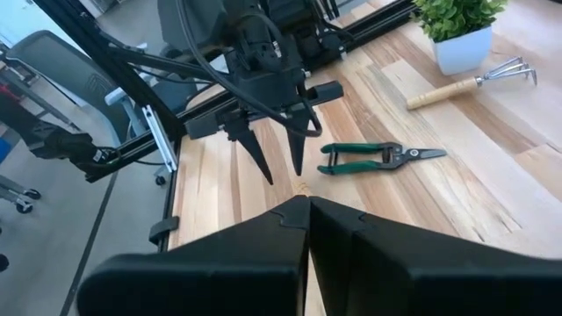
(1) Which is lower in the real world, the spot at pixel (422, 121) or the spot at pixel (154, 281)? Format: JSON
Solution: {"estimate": "spot at pixel (422, 121)"}
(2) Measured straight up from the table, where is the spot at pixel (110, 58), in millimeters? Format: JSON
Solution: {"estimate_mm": 217}
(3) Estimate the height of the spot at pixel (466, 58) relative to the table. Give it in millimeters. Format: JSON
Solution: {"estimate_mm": 28}
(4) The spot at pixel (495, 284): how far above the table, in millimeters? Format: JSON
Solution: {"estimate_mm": 280}
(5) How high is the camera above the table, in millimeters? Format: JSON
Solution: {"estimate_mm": 330}
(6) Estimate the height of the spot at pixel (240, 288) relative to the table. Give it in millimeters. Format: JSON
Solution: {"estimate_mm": 296}
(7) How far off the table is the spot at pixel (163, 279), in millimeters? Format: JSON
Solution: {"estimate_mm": 301}
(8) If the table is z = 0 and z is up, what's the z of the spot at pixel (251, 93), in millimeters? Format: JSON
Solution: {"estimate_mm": 184}
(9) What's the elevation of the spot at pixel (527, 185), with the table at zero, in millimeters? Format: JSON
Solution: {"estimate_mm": 0}
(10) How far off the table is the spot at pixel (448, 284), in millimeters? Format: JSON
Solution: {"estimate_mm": 282}
